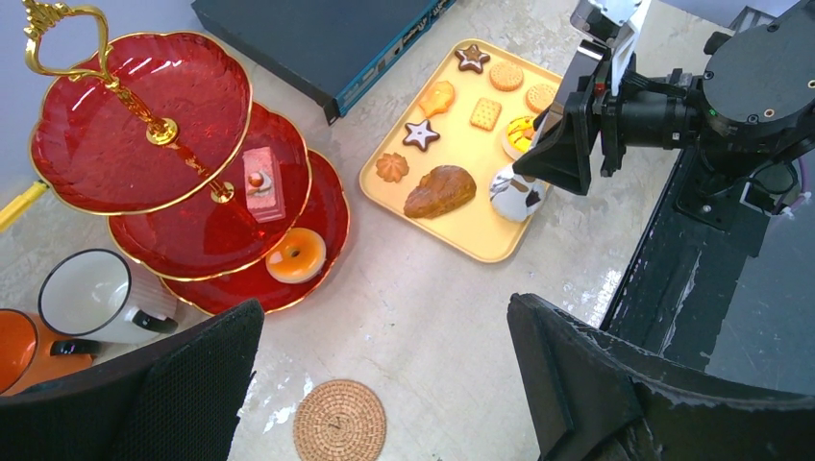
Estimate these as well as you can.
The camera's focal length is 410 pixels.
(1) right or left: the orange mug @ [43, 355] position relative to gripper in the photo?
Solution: Left
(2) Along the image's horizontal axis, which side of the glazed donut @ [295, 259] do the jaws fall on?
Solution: Right
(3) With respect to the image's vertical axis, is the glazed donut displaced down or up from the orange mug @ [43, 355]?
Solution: Up
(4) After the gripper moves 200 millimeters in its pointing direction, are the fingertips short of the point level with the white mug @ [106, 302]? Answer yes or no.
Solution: No
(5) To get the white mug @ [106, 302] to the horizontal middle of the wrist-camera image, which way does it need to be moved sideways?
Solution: Right
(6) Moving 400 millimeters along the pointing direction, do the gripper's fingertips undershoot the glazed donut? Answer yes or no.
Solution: No
